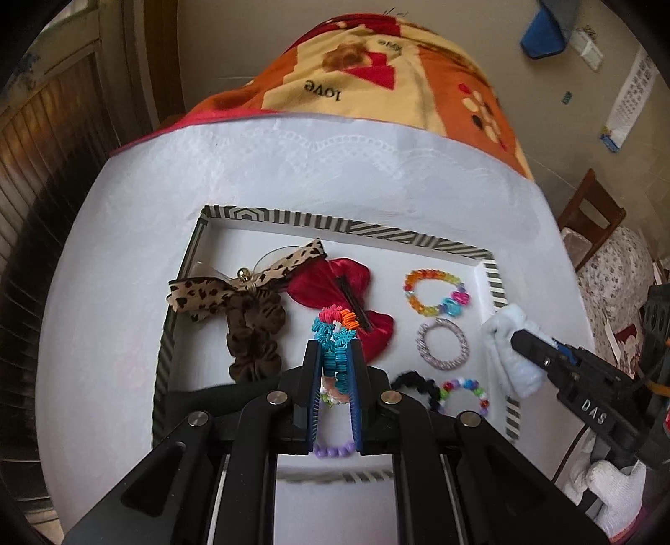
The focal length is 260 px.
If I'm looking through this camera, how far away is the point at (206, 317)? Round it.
21 centimetres.

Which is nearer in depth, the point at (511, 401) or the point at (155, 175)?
The point at (511, 401).

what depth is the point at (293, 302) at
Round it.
23 centimetres.

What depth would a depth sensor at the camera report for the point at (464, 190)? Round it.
31 centimetres.

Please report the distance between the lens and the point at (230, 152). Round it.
25 centimetres.

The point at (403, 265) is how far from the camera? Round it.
27 centimetres.

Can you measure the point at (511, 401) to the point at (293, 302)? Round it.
25 centimetres.

